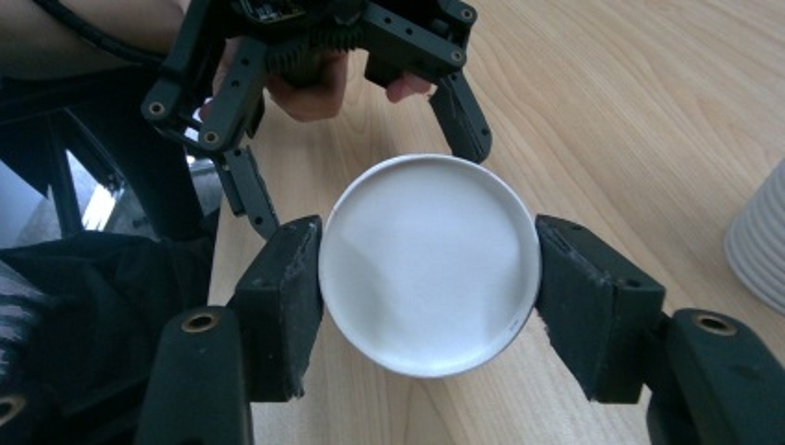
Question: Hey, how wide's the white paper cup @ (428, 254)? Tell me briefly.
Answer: About 5.1 cm across.

